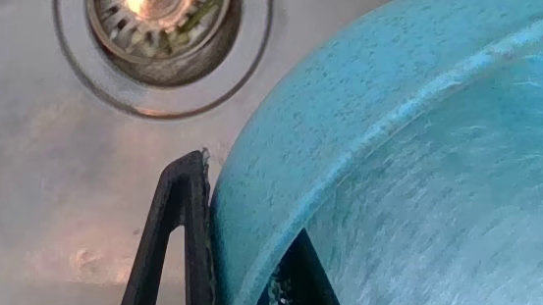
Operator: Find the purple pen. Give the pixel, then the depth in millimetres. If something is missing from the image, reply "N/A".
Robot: N/A
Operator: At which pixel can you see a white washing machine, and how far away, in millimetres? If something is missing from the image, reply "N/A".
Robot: N/A
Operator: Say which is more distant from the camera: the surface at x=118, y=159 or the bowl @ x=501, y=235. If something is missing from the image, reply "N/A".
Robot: the surface at x=118, y=159
